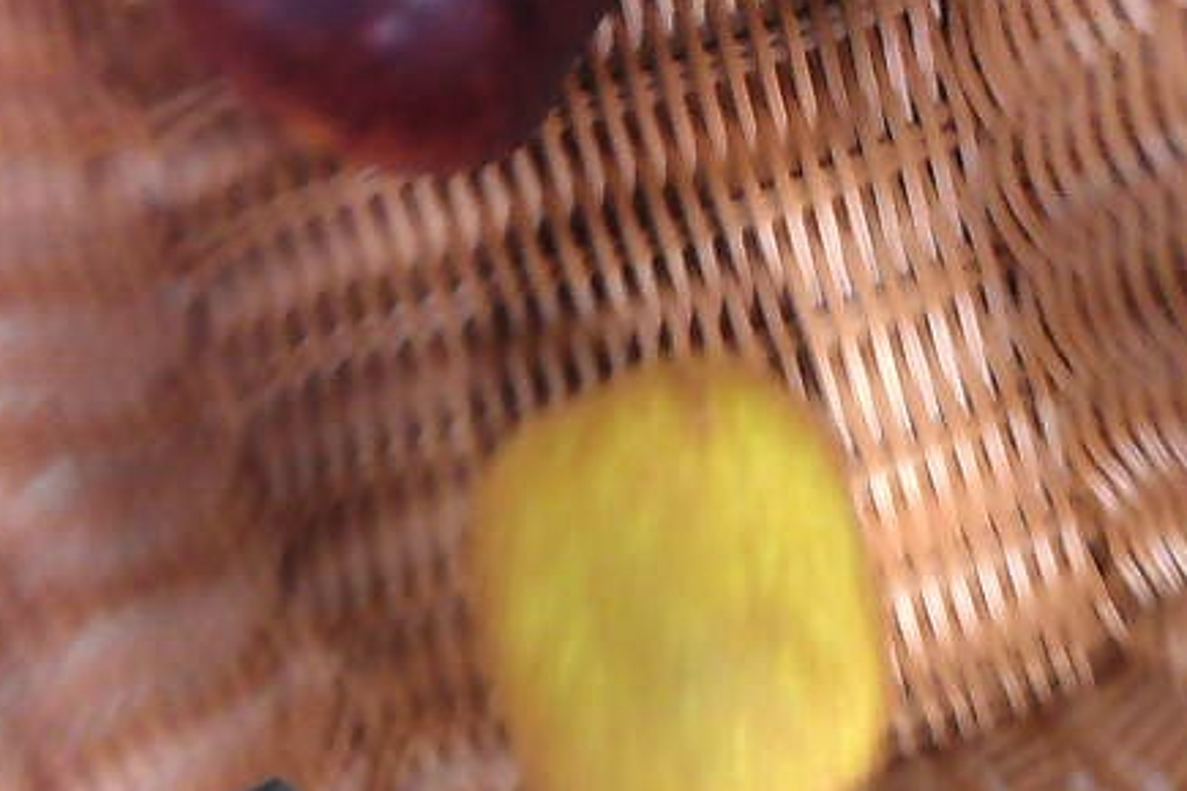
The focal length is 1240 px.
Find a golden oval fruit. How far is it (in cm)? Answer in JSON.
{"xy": [678, 617], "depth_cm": 16.8}
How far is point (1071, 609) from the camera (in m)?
0.214
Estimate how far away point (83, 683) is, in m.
0.167
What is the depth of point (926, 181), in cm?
21.2
